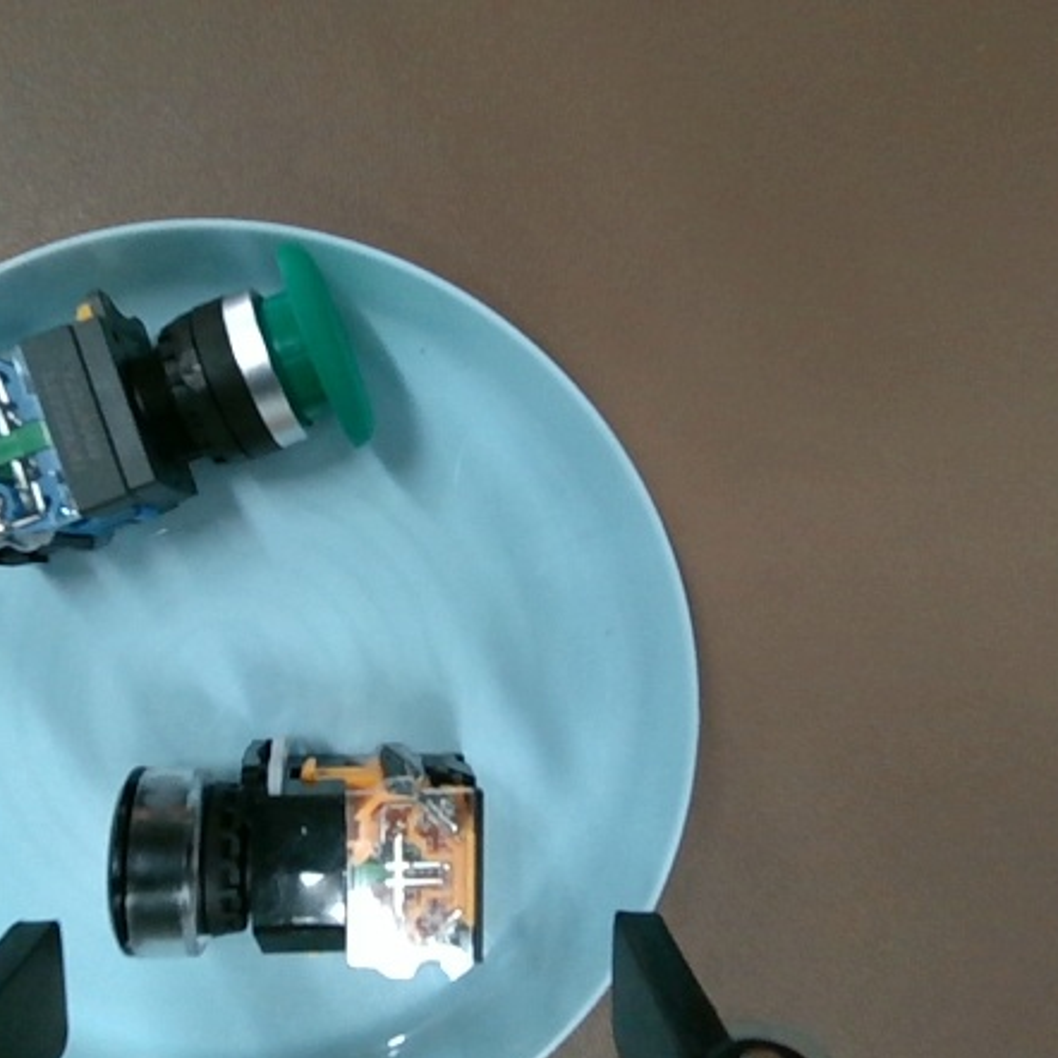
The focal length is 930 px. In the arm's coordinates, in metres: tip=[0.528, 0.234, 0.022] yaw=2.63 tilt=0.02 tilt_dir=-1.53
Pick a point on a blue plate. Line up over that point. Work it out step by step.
Blue plate: pixel (460, 585)
Where the gripper would land: (345, 930)
Offset right in the image: about 0.023 m
Offset up in the image: about 0.060 m
Image right, in the arm's axes = (cos(yaw), sin(yaw)) = (cos(2.63), sin(2.63)) = (-0.872, 0.490)
Image up, in the arm's axes = (-sin(yaw), cos(yaw)) = (-0.490, -0.872)
Move = offset right * image right + offset up * image up = 0.023 * (-0.872, 0.490) + 0.060 * (-0.490, -0.872) = (-0.049, -0.041) m
New position = tip + move = (0.528, 0.234) + (-0.049, -0.041) = (0.479, 0.193) m
Length of the move = sqrt((-0.049)^2 + (-0.041)^2) = 0.064 m
Lined up before the move (within 0.02 m)? 0.064 >= 0.02, so no
